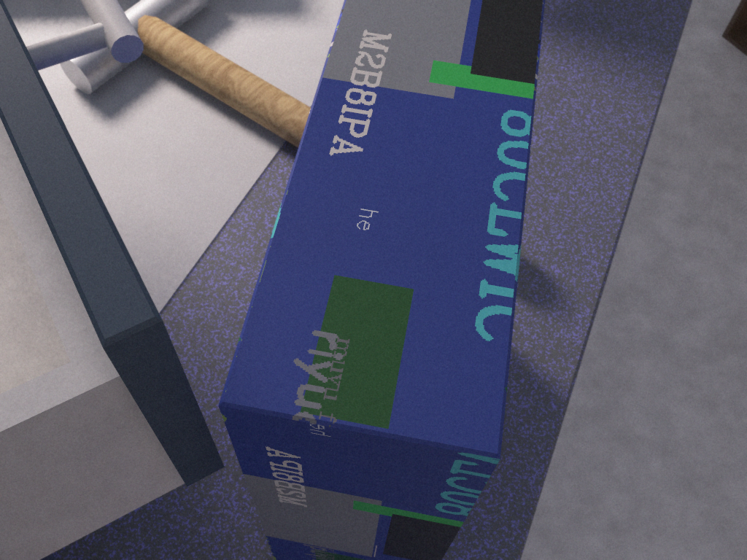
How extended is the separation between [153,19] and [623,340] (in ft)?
3.97

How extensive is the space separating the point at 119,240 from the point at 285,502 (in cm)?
10.1

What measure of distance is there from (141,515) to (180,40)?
11.36 inches

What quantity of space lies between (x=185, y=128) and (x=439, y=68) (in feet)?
0.95

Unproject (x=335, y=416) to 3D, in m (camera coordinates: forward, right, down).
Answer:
(0.160, -0.008, 0.029)

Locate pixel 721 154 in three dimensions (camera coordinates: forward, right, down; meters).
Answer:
(1.738, 0.801, -0.290)

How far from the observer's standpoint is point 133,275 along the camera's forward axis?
0.15 m

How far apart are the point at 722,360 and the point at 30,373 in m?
1.46

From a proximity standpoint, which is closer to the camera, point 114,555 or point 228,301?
point 114,555

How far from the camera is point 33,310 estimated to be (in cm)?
24.8

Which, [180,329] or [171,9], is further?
[171,9]

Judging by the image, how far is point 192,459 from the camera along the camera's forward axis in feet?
0.68

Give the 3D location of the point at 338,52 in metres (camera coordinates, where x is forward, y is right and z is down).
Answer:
(0.217, -0.010, -0.066)

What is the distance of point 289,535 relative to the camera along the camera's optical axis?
257 mm

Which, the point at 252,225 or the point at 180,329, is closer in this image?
the point at 180,329

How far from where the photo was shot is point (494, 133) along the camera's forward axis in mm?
203

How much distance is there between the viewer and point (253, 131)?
0.47 m

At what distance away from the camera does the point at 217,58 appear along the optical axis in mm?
466

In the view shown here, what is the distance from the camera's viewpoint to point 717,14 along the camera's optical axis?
1994 millimetres

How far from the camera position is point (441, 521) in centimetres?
20.7

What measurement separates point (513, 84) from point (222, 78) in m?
0.29

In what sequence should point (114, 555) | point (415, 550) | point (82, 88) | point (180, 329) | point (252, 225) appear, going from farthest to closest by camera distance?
1. point (82, 88)
2. point (252, 225)
3. point (180, 329)
4. point (114, 555)
5. point (415, 550)

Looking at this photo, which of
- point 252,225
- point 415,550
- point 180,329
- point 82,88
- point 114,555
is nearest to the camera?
point 415,550
